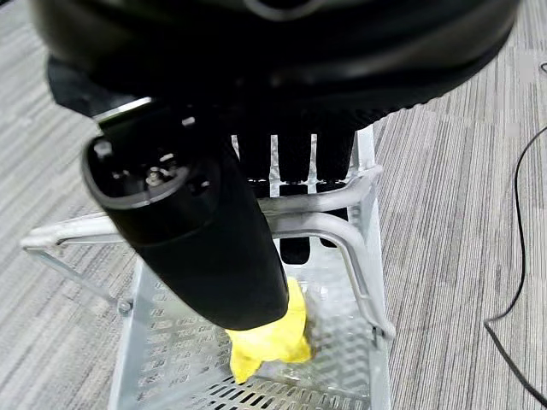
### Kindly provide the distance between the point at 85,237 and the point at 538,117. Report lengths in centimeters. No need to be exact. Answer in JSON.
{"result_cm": 117}

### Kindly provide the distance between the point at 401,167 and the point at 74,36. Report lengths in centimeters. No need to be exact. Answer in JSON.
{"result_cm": 78}

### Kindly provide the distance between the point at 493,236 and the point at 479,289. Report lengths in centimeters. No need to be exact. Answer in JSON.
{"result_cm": 15}

